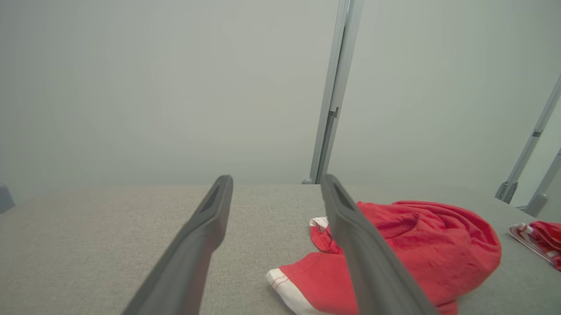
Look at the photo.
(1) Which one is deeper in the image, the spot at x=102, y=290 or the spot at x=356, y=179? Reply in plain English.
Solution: The spot at x=356, y=179 is more distant.
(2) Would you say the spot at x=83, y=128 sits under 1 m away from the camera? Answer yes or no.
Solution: Yes
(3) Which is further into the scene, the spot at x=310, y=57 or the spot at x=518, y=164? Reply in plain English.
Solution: It's the spot at x=518, y=164.
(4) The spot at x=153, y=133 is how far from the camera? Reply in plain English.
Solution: Maybe 0.644 m.
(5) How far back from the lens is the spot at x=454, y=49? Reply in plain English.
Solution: The camera is 0.738 m from the spot at x=454, y=49.
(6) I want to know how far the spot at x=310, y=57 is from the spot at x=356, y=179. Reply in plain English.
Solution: approx 0.477 m
